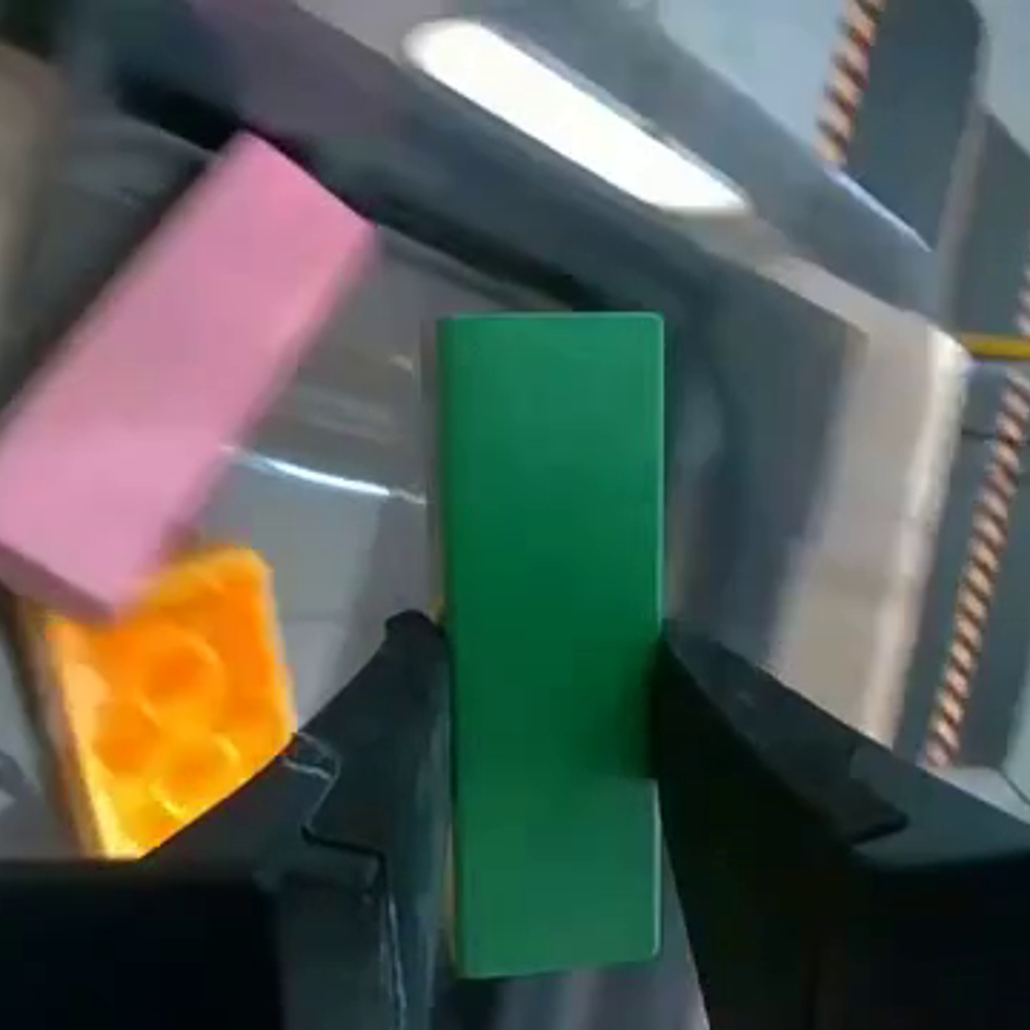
nearer item, the orange block at (x=173, y=676) vs the green bar block at (x=553, y=376)	the green bar block
width (the green bar block at (x=553, y=376))	0.02 meters
longest extent of the green bar block at (x=553, y=376)	0.07 meters
estimated 3D distance, the pink block at (x=110, y=453) to the orange block at (x=173, y=676)	0.04 meters
physical length of the pink block at (x=110, y=453)	0.07 meters
